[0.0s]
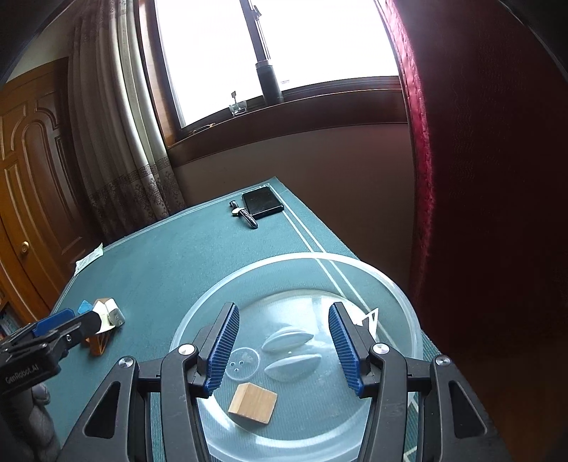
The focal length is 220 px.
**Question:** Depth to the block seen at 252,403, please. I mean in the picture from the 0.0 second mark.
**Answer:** ~142 millimeters

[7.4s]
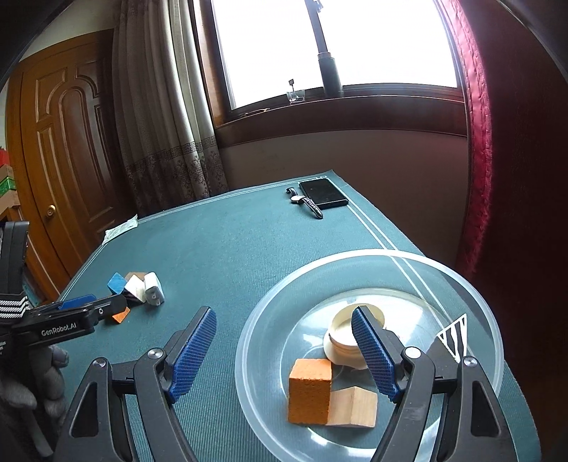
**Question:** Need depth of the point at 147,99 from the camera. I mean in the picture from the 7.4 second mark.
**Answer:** ~741 millimeters

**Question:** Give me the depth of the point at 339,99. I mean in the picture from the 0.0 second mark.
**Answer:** ~541 millimeters

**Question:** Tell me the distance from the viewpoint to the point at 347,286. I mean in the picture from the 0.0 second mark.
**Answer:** ~242 millimeters

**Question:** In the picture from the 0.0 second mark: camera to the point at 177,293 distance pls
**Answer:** ~302 millimeters

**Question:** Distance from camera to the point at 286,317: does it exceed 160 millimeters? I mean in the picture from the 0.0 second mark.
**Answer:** yes

